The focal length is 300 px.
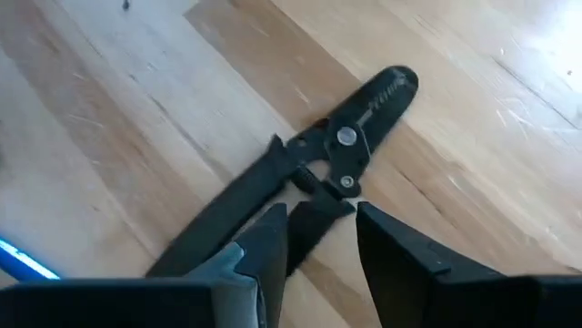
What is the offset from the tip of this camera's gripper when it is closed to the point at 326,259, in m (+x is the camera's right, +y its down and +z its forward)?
(0.003, 0.025, 0.026)

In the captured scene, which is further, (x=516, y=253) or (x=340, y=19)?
(x=340, y=19)

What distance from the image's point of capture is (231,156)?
0.485 feet

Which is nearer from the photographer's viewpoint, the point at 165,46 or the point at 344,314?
the point at 344,314

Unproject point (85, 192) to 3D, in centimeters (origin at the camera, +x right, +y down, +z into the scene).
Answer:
(-10.5, 1.4, 14.5)

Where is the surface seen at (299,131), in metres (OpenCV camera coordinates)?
(0.002, -0.017, 0.150)

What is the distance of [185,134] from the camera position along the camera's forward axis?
5.94 inches

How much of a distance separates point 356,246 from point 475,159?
73mm

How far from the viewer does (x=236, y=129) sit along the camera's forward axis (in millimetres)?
151

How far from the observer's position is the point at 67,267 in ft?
0.447

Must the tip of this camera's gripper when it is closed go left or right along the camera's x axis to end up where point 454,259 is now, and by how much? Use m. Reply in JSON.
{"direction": "right", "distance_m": 0.024}

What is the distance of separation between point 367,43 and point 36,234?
0.194 meters

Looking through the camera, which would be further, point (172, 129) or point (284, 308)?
point (172, 129)

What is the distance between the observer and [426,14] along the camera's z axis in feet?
0.544

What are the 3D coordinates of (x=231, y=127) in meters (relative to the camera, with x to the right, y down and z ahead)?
(-0.033, -0.019, 0.151)

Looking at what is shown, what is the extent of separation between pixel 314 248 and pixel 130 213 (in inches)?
3.54

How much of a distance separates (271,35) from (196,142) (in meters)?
0.072

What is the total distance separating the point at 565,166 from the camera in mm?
143

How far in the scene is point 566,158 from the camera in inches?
5.69

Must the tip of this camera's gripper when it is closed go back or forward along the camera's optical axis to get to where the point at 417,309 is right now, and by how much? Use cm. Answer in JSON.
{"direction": "back", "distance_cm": 4.7}

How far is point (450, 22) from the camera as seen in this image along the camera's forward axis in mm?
164

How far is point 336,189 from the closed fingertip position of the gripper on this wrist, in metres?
0.026

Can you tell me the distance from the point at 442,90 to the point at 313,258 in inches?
4.28

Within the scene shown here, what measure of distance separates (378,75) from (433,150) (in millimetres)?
47

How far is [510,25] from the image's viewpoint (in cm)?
16.3
